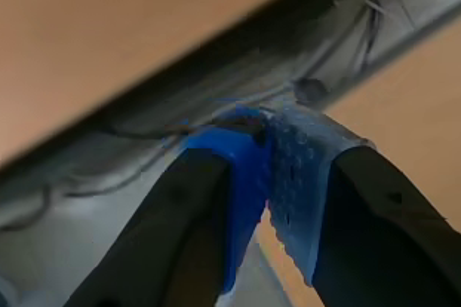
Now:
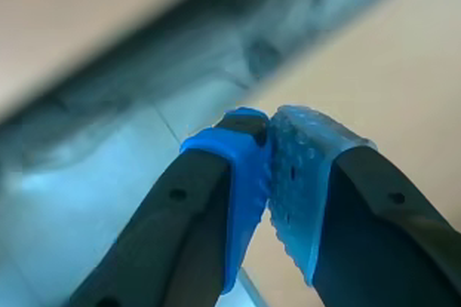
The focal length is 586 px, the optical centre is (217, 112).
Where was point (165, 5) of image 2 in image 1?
[221, 30]
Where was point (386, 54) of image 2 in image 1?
[440, 85]
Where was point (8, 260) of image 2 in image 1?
[49, 283]
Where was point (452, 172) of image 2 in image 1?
out of view
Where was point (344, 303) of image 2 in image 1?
on the gripper
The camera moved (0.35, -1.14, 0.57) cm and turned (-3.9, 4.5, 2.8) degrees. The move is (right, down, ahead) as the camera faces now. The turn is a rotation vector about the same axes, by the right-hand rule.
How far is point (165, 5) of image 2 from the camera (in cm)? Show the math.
Same point in image 1: (221, 30)
Lens distortion: small
With the camera's turn undone = (221, 30) rotated by (3.9, -4.5, -2.8) degrees = (170, -10)
Shift in y = -10 - 5 = -15 px
Pixels from centre = -10 - 112 = -122 px
Depth = (focal length * move down - pixels from centre * move ahead) / shift = (586 * (-1.14) - (-122) * 0.57) / (-15) = (-668.04 - (-69.54)) / (-15) = -598.5 / (-15) = 39.9 cm
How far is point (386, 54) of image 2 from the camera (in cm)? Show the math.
Same point in image 1: (440, 85)
Lens distortion: small
With the camera's turn undone = (440, 85) rotated by (3.9, -4.5, -2.8) degrees = (387, 37)
Shift in y = 37 - 54 = -17 px
Pixels from centre = 37 - 112 = -75 px
Depth = (focal length * move down - pixels from centre * move ahead) / shift = (586 * (-1.14) - (-75) * 0.57) / (-17) = (-668.04 - (-42.75)) / (-17) = -625.29 / (-17) = 36.8 cm
